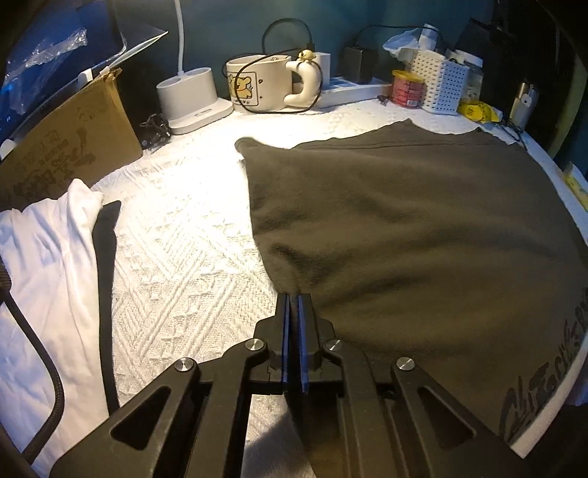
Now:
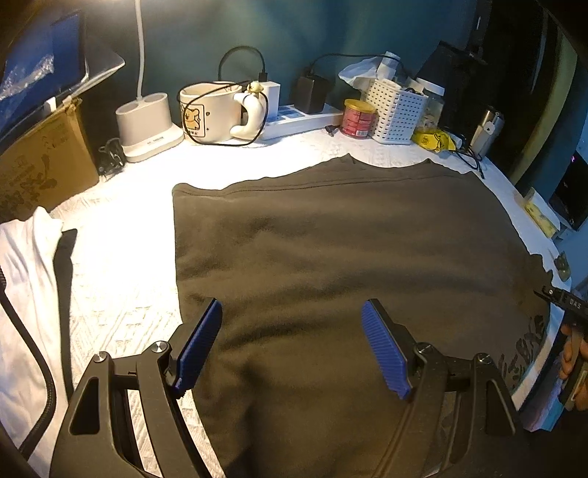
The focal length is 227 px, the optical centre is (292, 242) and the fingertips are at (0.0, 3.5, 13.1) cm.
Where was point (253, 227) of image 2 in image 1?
[339, 178]
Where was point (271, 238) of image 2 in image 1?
[359, 189]
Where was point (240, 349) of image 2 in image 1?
[341, 309]
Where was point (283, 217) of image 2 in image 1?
[367, 169]
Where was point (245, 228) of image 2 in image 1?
[331, 178]
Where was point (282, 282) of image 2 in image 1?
[379, 233]
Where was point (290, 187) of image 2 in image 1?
[361, 146]
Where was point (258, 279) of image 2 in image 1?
[353, 230]
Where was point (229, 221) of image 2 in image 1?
[312, 170]
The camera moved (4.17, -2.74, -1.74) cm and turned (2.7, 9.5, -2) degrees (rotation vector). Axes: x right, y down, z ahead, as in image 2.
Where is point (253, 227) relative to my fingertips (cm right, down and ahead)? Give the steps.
In image 1: (339, 178)
Lens distortion: small
With the camera's turn undone = (339, 178) rotated by (-2.7, -9.5, 2) degrees = (302, 192)
Parallax in x = 302 - 253 = 49 px
Pixels from centre = 302 - 292 = 10 px
Depth = (focal length * move right - pixels from centre * move ahead) / parallax = (227 * 4.17 - 10 * (-1.74)) / 49 = (946.59 - (-17.4)) / 49 = 963.99 / 49 = 19.7 cm
Right of the camera = (x - centre x) * depth / focal length = (253 - 292) * 19.7 / 227 = -3.4 cm
Down from the camera = (y - centre y) * depth / focal length = (227 - 242) * 19.7 / 227 = -1.3 cm
Offset = (right, down, depth) - fingertips = (-3.4, -1.3, 19.7) - (0.0, 3.5, 13.1) = (-3.4, -4.8, 6.6) cm
Is that point where the fingertips would close? no
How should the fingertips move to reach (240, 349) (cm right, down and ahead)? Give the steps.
In image 1: (341, 309)
Lens distortion: too large to triangulate
Depth ≈ 13.6 cm
Right of the camera ≈ -3.4 cm
Down from the camera ≈ 7.1 cm
Offset = (right, down, depth) - fingertips = (-3.4, 7.1, 13.6) - (0.0, 3.5, 13.1) = (-3.4, 3.6, 0.5) cm
Is that point where the fingertips would close? no
